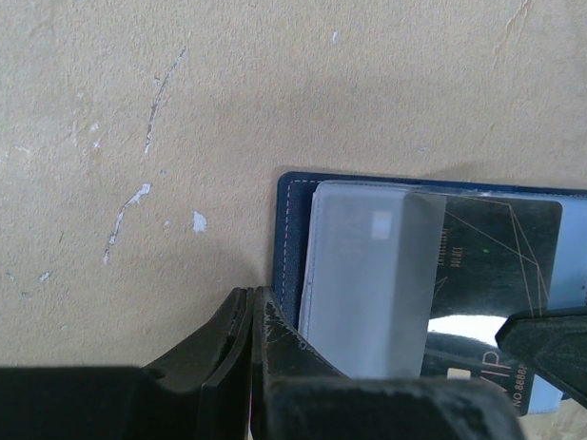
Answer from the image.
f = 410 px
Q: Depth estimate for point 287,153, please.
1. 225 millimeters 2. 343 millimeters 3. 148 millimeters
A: 3
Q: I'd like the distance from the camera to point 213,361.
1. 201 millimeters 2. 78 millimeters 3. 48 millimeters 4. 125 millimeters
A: 2
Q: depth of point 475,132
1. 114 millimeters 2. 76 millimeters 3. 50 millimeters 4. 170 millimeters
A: 4
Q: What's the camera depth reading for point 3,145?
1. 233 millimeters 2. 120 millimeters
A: 2
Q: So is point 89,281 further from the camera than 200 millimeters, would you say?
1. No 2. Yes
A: 1
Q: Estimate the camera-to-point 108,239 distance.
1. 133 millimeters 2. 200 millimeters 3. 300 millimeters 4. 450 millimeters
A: 1
